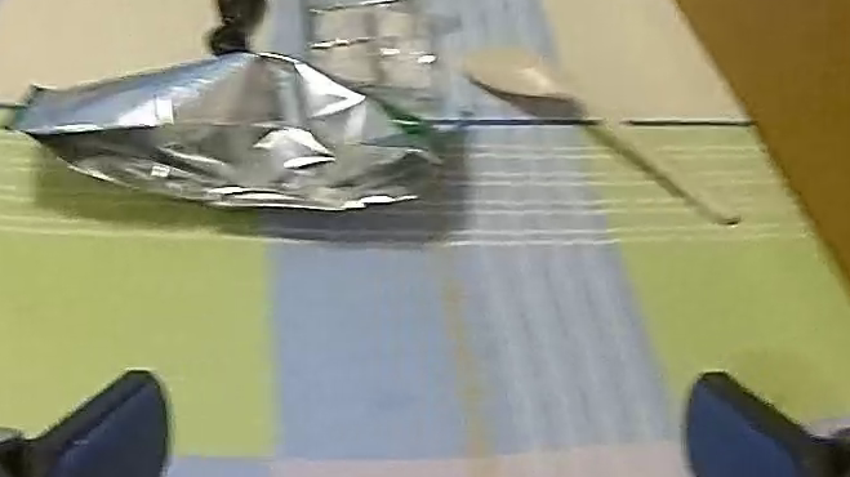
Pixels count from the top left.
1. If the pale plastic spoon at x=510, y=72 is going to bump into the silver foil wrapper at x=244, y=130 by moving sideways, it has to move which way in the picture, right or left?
Left.
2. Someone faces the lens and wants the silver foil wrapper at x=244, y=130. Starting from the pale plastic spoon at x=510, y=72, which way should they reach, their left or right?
Right.
